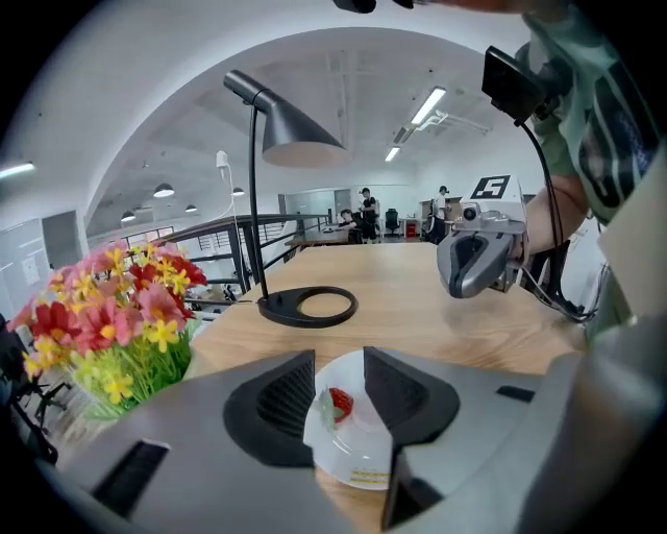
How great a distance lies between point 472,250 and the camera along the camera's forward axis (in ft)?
0.612

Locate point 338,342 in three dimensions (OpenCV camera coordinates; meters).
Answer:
(0.002, 0.112, 0.228)

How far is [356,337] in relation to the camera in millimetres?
237

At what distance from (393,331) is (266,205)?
684.3cm

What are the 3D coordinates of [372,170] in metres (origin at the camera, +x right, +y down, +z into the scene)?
(1.411, -3.927, 5.503)

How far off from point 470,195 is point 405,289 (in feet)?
0.850

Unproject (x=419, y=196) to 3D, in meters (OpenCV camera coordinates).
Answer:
(3.497, -3.110, 5.841)

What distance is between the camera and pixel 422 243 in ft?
3.229

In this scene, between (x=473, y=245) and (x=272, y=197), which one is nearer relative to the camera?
(x=473, y=245)

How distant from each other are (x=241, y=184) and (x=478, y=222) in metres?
7.057

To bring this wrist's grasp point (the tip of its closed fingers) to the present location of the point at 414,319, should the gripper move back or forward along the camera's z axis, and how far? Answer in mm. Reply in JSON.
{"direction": "forward", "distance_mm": 154}

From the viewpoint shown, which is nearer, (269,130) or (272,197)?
(269,130)

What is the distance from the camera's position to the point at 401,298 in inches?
13.32

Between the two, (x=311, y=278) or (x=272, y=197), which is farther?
(x=272, y=197)

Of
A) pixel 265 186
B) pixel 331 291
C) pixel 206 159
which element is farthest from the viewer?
pixel 265 186

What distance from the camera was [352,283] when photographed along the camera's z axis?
17.28 inches

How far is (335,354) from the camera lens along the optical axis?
20.7cm

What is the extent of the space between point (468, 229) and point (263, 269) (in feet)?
1.213

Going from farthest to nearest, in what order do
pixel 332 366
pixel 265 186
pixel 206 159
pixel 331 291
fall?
pixel 265 186, pixel 206 159, pixel 331 291, pixel 332 366

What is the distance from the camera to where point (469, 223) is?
0.184 m

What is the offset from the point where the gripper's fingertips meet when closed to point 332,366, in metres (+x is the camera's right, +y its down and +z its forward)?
(-0.012, 0.062, 0.060)

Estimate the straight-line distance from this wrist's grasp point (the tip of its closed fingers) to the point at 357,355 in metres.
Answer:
0.091

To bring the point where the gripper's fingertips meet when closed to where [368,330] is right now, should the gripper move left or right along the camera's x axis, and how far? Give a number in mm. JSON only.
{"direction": "right", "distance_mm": 45}

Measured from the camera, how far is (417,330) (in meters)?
0.237

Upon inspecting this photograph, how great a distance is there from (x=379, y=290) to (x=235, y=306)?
14.31 inches

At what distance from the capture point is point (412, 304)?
1.029 feet

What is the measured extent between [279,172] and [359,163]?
307.2cm
